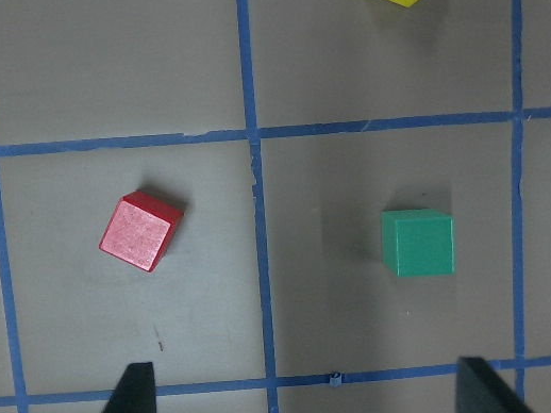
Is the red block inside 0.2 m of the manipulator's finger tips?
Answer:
no
